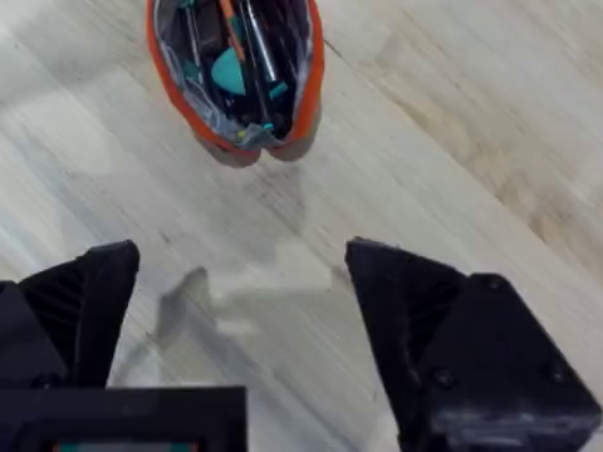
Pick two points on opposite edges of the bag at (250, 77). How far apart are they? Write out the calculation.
Physical size: about 10.4 cm
Opposite edges: (161, 77), (322, 77)
Apparent size = 322 - 161 = 161 px
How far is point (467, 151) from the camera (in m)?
0.373
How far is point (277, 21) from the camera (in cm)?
34.8
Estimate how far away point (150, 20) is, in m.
0.294
